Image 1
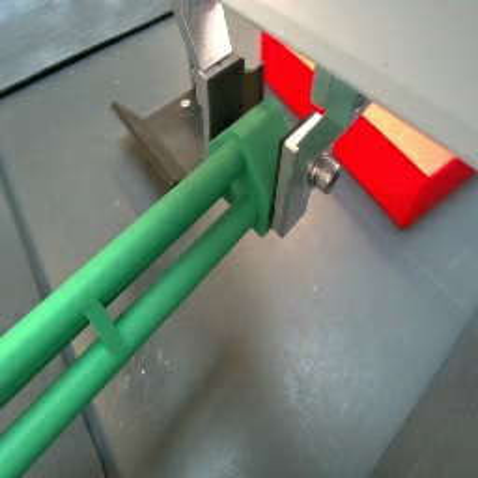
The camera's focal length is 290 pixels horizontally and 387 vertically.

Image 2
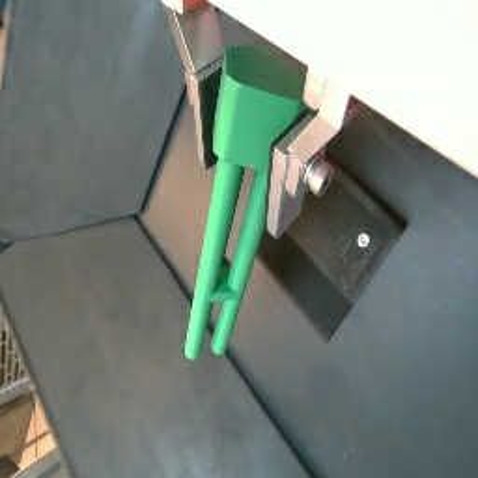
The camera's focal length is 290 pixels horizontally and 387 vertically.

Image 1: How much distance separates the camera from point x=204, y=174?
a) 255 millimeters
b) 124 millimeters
b)
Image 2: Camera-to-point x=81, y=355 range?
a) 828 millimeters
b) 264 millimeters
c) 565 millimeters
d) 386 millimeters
d)
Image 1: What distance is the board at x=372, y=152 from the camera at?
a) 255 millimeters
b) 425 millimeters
a)
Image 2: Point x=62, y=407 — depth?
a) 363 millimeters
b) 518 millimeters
a)
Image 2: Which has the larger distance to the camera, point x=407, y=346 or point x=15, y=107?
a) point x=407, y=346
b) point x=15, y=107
b)
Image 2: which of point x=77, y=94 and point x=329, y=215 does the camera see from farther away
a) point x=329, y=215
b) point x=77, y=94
b)
